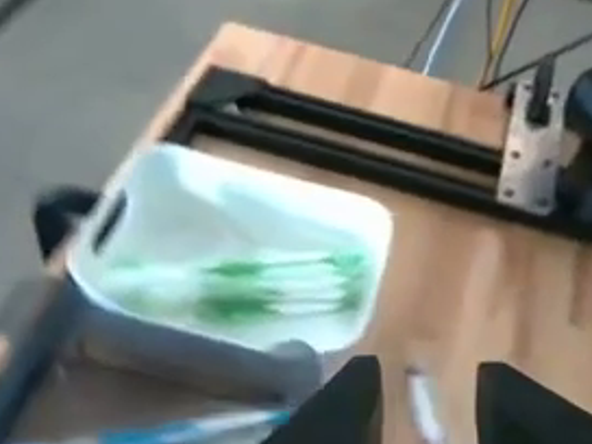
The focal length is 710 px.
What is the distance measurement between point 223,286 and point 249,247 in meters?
0.04

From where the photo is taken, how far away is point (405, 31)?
2.31 meters

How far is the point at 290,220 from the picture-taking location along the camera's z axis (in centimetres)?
53.5

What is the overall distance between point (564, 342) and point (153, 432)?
1.044 ft

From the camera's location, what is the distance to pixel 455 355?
522 mm

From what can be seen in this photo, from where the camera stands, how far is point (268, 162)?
2.128 ft

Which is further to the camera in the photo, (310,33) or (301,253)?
(310,33)

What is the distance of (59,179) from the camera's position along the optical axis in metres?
1.76

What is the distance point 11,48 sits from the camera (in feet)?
6.83

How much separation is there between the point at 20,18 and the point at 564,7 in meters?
1.83

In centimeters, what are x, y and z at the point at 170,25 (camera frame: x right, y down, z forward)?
(-37.1, -59.3, 221.7)

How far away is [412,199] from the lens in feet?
2.07

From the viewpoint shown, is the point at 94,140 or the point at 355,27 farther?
the point at 355,27

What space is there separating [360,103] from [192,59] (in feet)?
4.87

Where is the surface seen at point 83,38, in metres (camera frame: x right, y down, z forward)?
(-0.607, -0.529, 2.140)

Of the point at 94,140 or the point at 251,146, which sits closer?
the point at 251,146

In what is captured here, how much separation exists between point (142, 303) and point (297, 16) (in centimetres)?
197.5

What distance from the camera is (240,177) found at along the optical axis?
1.772 feet

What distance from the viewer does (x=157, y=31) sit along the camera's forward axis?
2186mm

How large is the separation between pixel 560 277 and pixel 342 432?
0.55 m

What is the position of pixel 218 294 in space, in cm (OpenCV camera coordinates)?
(-5.4, 5.3, 50.9)

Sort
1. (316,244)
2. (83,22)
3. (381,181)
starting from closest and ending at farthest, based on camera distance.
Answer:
(316,244)
(381,181)
(83,22)

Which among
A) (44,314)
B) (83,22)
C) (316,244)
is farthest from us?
(83,22)
